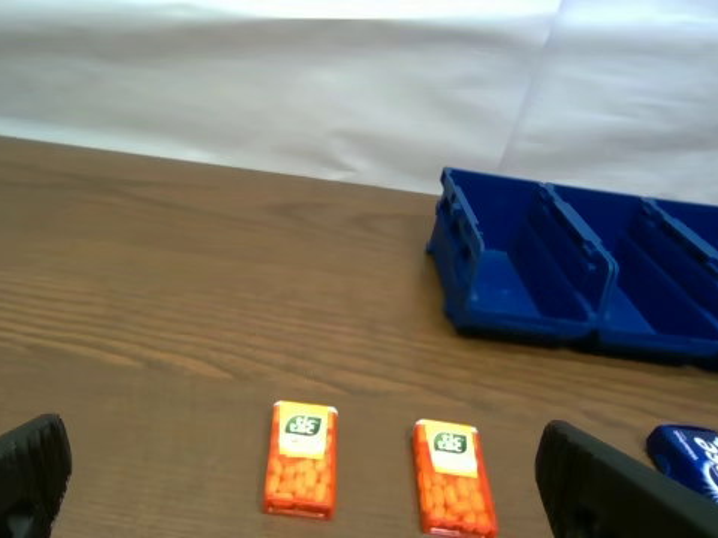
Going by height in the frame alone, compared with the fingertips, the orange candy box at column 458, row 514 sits lower.
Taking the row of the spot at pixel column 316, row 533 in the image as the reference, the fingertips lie above it.
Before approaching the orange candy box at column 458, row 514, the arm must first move 0.079 m to the right and 0.151 m down.
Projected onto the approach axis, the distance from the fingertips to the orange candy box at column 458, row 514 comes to 0.102 m.
